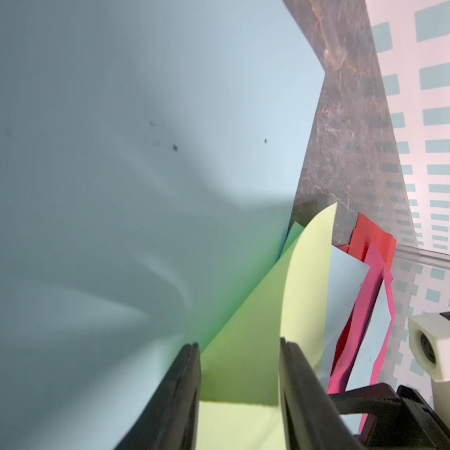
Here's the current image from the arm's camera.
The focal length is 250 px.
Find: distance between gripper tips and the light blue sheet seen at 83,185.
around 77 mm

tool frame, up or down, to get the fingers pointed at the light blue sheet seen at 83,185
up

